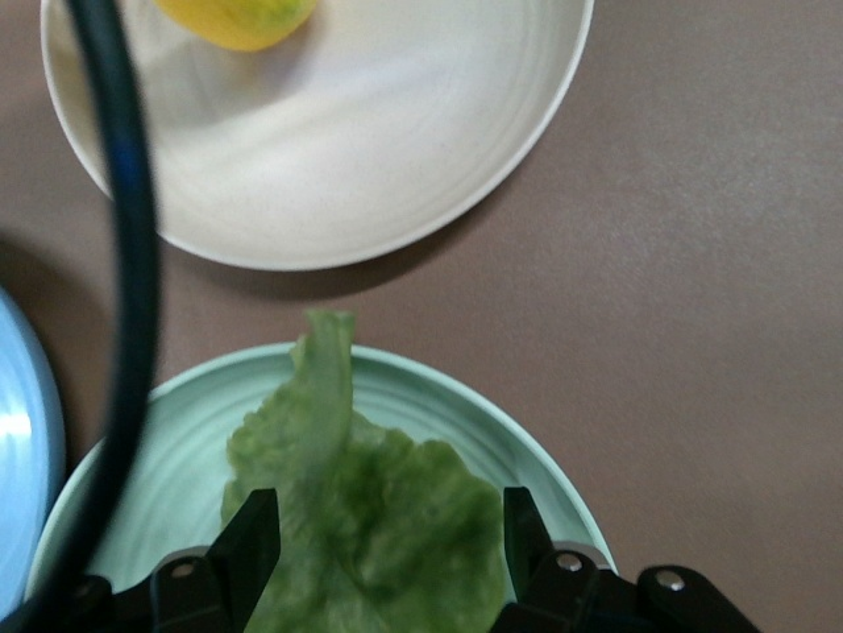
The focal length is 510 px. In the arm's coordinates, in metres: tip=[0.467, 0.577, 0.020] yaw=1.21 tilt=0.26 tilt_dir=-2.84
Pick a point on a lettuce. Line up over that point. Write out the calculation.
Lettuce: pixel (393, 530)
Going straight down, the gripper lands at: (391, 504)
Offset right in the picture ≈ 0.001 m
Offset up in the picture ≈ -0.006 m
Picture right, in the arm's axes = (cos(yaw), sin(yaw)) = (cos(1.21), sin(1.21)) = (0.353, 0.936)
Picture up, in the arm's axes = (-sin(yaw), cos(yaw)) = (-0.936, 0.353)
Move = offset right × picture right + offset up × picture up = 0.001 × (0.353, 0.936) + (-0.006) × (-0.936, 0.353) = (0.006, -0.001) m
Goal = tip + move = (0.467, 0.577) + (0.006, -0.001) = (0.473, 0.576) m
Distance to move = √(0.006² + (-0.001)²) = 0.006 m
Lined up already (within 0.02 m)? 0.006 < 0.02, so yes
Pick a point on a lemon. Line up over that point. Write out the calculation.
Lemon: pixel (239, 25)
Going straight down, the gripper lands at: (391, 504)
Offset right in the picture ≈ -0.042 m
Offset up in the picture ≈ 0.151 m
Picture right, in the arm's axes = (cos(yaw), sin(yaw)) = (cos(1.21), sin(1.21)) = (0.353, 0.936)
Picture up, in the arm's axes = (-sin(yaw), cos(yaw)) = (-0.936, 0.353)
Move = offset right × picture right + offset up × picture up = -0.042 × (0.353, 0.936) + 0.151 × (-0.936, 0.353) = (-0.156, 0.014) m
Goal = tip + move = (0.467, 0.577) + (-0.156, 0.014) = (0.311, 0.591) m
Distance to move = √((-0.156)² + 0.014²) = 0.157 m
Lined up already (within 0.02 m)? 0.157 ≥ 0.02, so no
